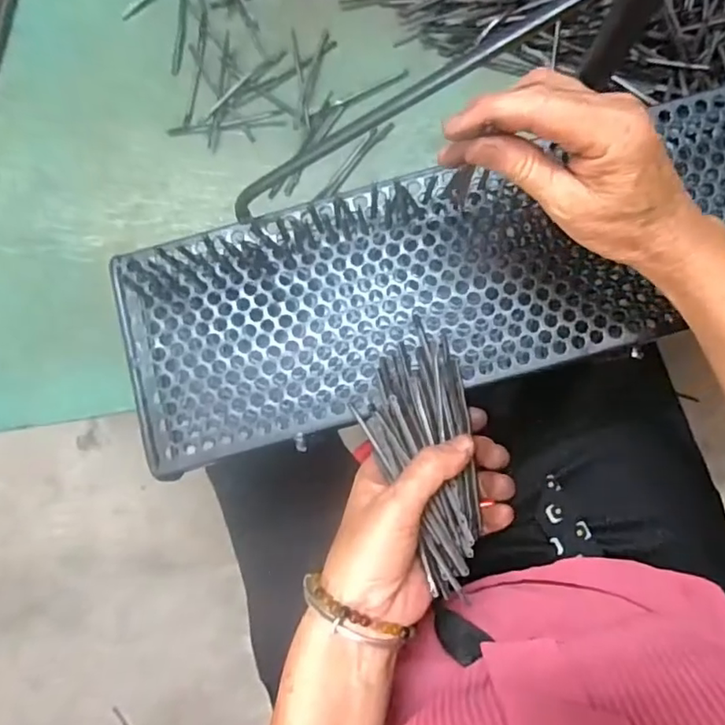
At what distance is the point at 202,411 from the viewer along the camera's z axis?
0.358m

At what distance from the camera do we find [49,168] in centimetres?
47.9

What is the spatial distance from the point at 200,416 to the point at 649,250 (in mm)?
272

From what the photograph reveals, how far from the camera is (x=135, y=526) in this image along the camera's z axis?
105.6 cm

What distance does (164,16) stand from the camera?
1.561 ft

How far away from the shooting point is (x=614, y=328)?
13.35 inches

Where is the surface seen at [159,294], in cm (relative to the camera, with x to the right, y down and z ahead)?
(-12.7, -4.4, 36.3)

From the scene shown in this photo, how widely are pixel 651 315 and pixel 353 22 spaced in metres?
0.336

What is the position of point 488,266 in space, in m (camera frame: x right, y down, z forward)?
(0.080, -0.060, 0.349)

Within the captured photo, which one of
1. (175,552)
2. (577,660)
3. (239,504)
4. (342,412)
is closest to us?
(577,660)

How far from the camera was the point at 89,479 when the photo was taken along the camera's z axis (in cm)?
105.6

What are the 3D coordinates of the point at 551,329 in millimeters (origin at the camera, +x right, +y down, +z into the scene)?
(116, -21, 341)

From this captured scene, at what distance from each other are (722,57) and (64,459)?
3.631ft

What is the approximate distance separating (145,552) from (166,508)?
8.6 cm

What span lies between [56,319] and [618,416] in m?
0.462

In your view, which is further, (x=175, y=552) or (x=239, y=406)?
(x=175, y=552)

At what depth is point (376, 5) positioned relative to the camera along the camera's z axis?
1.520 feet

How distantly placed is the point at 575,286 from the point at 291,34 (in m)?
0.318

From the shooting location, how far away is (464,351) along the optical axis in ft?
1.134

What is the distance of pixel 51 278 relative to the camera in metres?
0.466

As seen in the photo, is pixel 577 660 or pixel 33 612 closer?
pixel 577 660

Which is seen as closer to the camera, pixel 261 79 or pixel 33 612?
pixel 261 79

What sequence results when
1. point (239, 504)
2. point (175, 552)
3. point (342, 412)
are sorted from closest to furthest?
point (342, 412) < point (239, 504) < point (175, 552)
